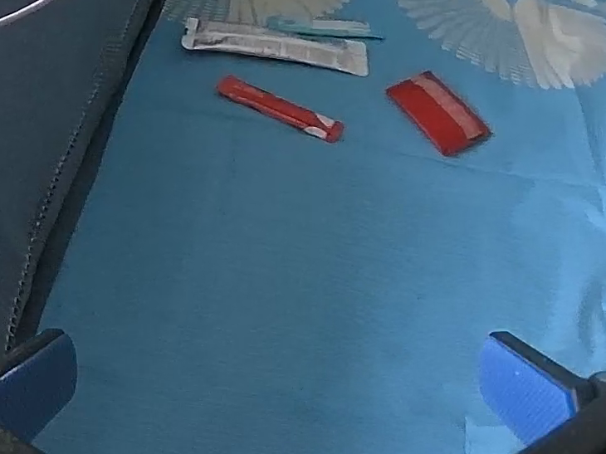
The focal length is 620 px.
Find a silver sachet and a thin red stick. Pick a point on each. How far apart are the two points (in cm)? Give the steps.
Silver sachet: pixel (276, 43), depth ≈ 54.6 cm
Thin red stick: pixel (280, 108), depth ≈ 50.1 cm
Offset in the image plane ≈ 6.5 cm
Depth offset = 54.6 − 50.1 = 4.5 cm
Distance = √(offset in the image plane² + depth offset²) = √(6.5² + 4.5²) = 7.9 cm
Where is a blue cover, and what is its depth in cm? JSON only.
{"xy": [297, 264], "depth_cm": 41.9}
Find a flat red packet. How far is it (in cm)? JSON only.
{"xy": [437, 114], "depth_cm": 51.9}
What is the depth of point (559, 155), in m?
0.51
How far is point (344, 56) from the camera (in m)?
0.55
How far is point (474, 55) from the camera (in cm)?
58.3
